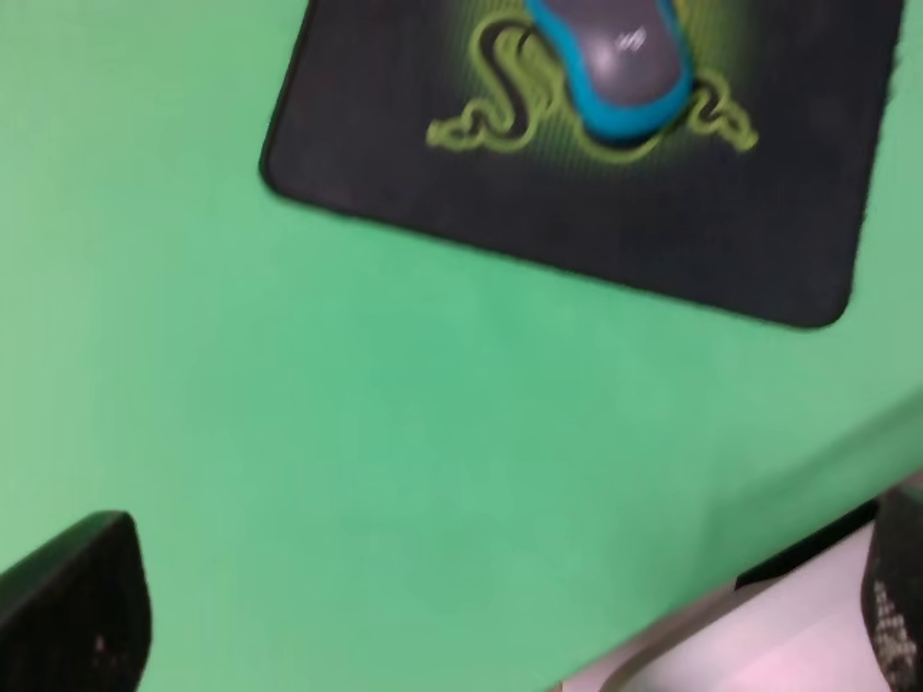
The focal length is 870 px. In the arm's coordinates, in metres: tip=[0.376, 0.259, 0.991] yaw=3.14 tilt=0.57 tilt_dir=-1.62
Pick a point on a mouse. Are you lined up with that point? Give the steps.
Mouse: at (623, 49)
Where the gripper would land: (459, 519)
Offset right in the image ≈ 0.073 m
Offset up in the image ≈ 0.200 m
Image right, in the arm's axes = (cos(yaw), sin(yaw)) = (cos(3.14), sin(3.14)) = (-1.000, 0.002)
Image up, in the arm's axes = (-sin(yaw), cos(yaw)) = (-0.002, -1.000)
Move = offset right · image right + offset up · image up = 0.073 · (-1.000, 0.002) + 0.200 · (-0.002, -1.000) = (-0.073, -0.200) m
Target = tip + move = (0.376, 0.259) + (-0.073, -0.200) = (0.303, 0.059) m
Length of the move = √((-0.073)² + (-0.200)²) = 0.213 m
Lined up (within 0.02 m)? 0.213 ≥ 0.02, so no
